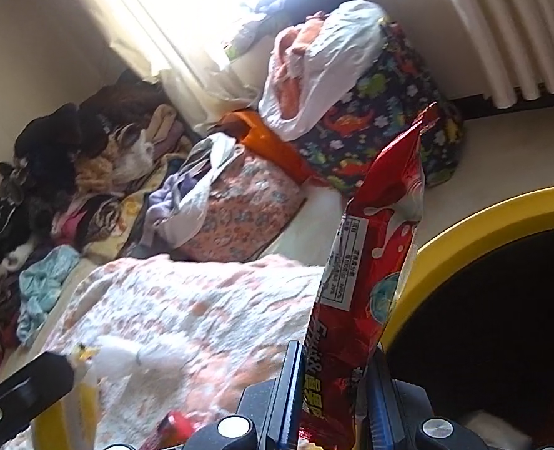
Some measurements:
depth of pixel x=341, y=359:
0.11 m.
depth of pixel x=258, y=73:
1.69 m.
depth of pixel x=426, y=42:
1.12 m.
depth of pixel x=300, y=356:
0.11 m.
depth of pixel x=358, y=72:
0.95 m.
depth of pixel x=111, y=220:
1.66 m.
